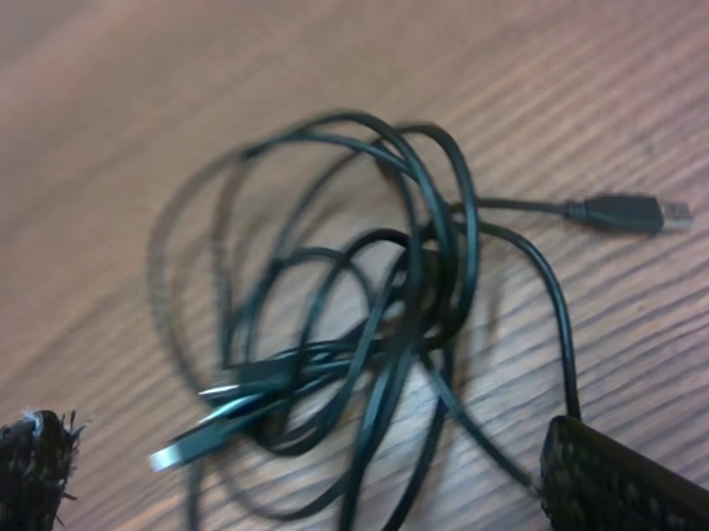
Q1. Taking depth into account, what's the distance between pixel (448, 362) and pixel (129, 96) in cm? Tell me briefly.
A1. Taking depth into account, pixel (448, 362) and pixel (129, 96) are 27.6 cm apart.

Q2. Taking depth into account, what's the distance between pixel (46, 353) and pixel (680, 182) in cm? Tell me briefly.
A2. Taking depth into account, pixel (46, 353) and pixel (680, 182) are 33.7 cm apart.

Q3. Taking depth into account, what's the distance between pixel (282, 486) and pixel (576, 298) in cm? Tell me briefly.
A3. Taking depth into account, pixel (282, 486) and pixel (576, 298) are 15.3 cm apart.

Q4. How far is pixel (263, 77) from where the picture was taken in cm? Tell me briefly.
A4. The camera is separated from pixel (263, 77) by 29.5 cm.

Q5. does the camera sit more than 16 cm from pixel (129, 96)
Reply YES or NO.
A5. YES

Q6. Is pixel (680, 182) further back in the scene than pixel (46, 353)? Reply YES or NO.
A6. NO

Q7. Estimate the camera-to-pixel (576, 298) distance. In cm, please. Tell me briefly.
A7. The camera sees pixel (576, 298) at a depth of 21.2 cm.

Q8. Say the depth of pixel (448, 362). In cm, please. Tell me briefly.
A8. From where the picture was taken, pixel (448, 362) is about 21.4 cm away.

